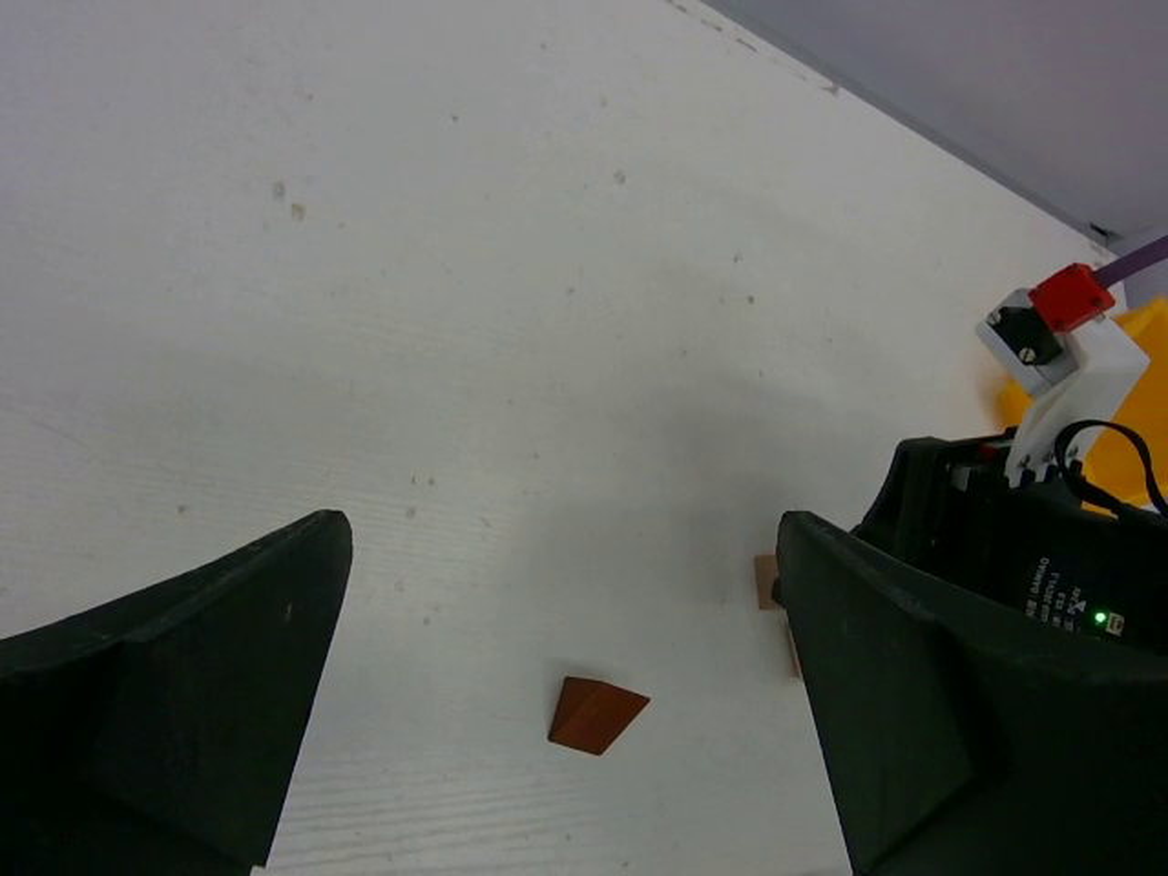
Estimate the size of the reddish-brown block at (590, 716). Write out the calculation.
Physical size ≈ 3.4 cm
Edges: (556, 706), (626, 727)
Size in the image = √((626 - 556)² + (727 - 706)²) = 73 px
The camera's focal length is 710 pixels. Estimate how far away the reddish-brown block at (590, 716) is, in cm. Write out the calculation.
Distance = focal length × physical size / size in the image = 710 × 3.4 / 73 = 33.1 cm
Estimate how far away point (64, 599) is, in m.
0.24
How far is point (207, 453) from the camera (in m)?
0.27
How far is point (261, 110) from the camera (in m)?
0.30
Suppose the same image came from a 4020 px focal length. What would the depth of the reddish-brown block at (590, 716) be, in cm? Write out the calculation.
Distance = focal length × physical size / size in the image = 4020 × 3.4 / 73 = 187.2 cm
